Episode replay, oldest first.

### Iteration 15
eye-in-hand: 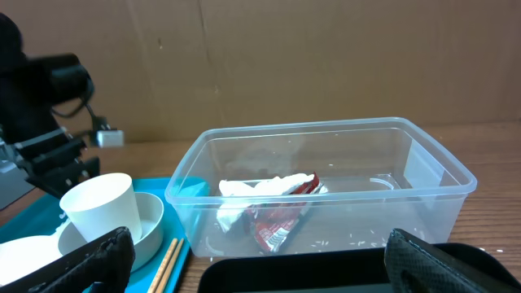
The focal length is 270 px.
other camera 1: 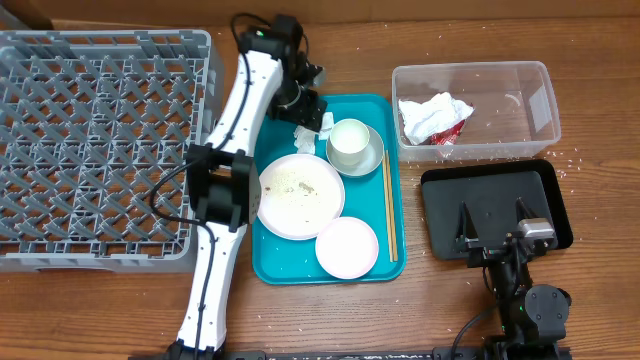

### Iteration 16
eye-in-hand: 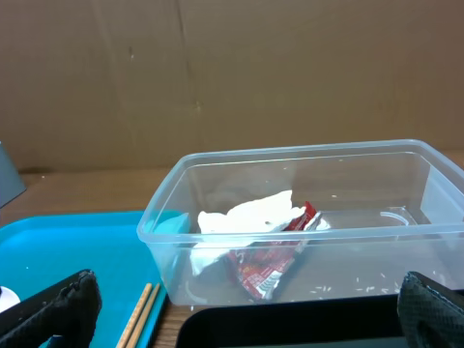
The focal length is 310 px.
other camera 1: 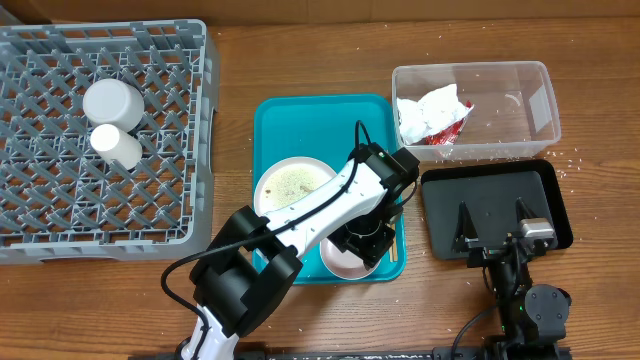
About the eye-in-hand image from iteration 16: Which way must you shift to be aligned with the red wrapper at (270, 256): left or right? right
